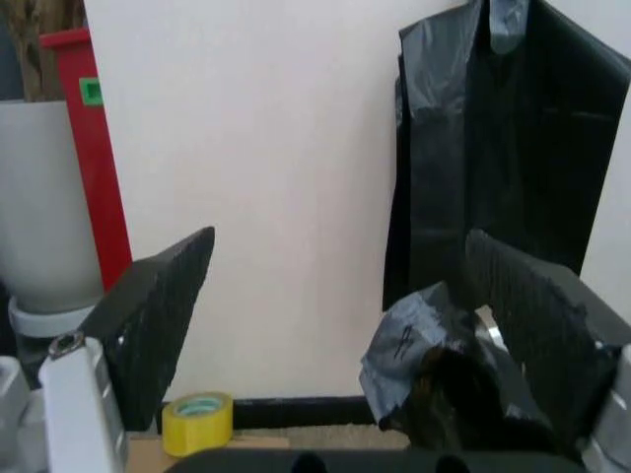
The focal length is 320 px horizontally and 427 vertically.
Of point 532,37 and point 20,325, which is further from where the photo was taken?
point 20,325

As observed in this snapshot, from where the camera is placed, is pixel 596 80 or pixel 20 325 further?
pixel 20 325

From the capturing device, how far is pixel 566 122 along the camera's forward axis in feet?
1.48

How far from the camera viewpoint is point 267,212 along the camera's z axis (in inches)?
21.61

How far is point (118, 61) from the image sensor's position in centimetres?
49.8

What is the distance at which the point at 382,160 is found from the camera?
52.5cm

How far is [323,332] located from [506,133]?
1.268ft

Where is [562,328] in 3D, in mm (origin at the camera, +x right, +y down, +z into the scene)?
(65, 17, 82)

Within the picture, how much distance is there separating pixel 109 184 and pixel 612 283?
0.98m

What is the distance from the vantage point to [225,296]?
23.14 inches

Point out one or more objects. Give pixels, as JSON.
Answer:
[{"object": "bag", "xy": [444, 378]}]

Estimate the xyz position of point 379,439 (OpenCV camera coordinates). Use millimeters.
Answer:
(123, 284, 604)

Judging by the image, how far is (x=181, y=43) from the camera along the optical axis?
48.9cm

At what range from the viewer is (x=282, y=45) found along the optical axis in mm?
487

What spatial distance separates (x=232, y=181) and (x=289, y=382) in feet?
1.03

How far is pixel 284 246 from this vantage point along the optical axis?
56.3 cm

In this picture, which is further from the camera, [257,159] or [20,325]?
[20,325]

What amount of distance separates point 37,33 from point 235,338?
0.77m
